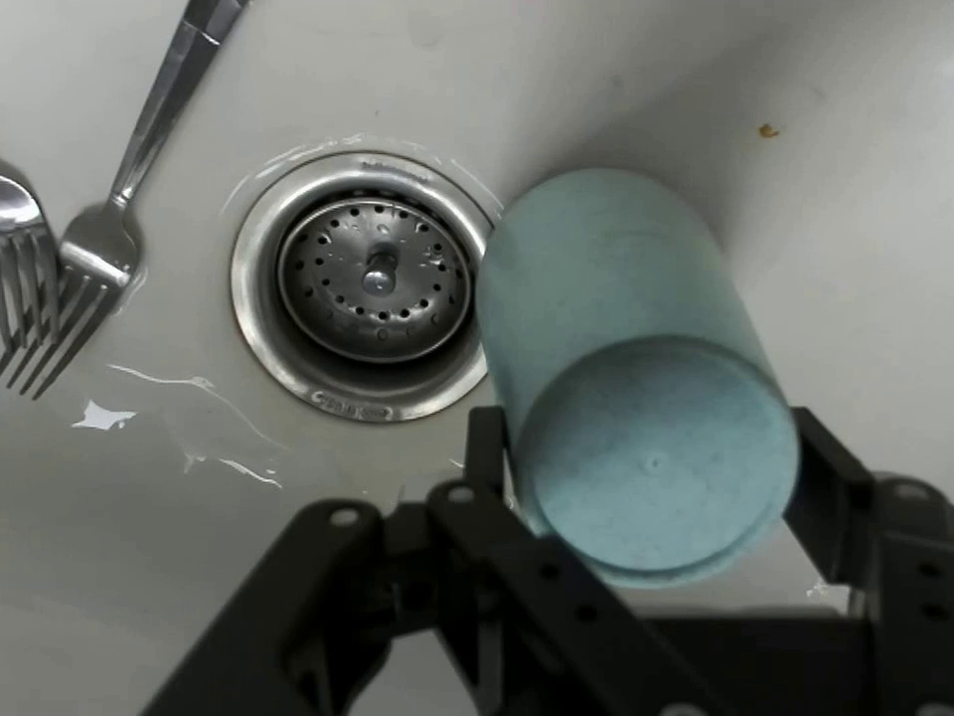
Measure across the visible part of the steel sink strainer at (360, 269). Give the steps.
True size ≈ 12.1 cm
Opposite edges: (354, 418), (365, 152)
Size in pixels = √((365 − 354)² + (418 − 152)²) = 266 px
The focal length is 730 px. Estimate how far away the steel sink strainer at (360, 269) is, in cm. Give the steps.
Distance = focal length × true size / size in pixels = 730 × 12.1 / 266 = 33.2 cm
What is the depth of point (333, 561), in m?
0.103
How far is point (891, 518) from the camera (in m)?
0.112
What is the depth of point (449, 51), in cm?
27.4
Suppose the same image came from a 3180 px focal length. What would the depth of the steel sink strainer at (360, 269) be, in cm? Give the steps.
Distance = focal length × true size / size in pixels = 3180 × 12.1 / 266 = 144.7 cm
